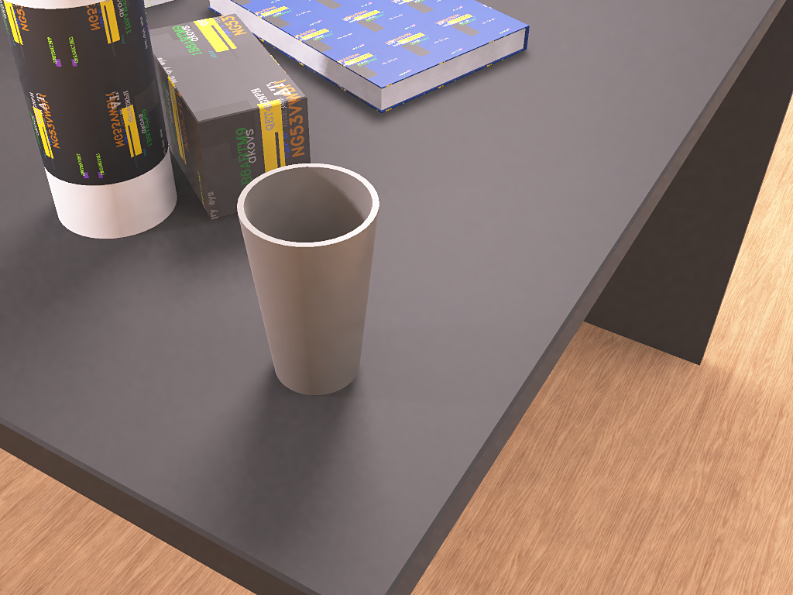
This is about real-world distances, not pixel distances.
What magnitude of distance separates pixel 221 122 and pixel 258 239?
16.7 centimetres

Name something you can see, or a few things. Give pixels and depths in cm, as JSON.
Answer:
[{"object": "cup", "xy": [311, 276], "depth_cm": 41.7}]

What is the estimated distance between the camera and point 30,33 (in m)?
0.488

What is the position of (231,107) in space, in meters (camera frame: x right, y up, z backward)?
(-0.099, 0.114, -0.557)

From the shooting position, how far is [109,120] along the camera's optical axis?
52.5 centimetres

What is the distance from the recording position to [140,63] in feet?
1.716

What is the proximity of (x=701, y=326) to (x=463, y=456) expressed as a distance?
4.162 feet

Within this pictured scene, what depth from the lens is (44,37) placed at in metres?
0.487

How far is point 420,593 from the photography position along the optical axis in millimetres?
1322

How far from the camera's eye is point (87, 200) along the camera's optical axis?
1.828 feet

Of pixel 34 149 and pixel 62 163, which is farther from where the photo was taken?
pixel 34 149

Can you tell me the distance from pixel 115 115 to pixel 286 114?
103 mm

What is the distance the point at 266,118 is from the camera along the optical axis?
564 mm

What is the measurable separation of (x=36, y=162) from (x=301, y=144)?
194mm

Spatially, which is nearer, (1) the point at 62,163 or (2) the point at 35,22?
(2) the point at 35,22

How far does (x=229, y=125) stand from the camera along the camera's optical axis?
555mm

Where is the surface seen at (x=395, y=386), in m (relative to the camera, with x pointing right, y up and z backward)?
(-0.001, -0.047, -0.488)
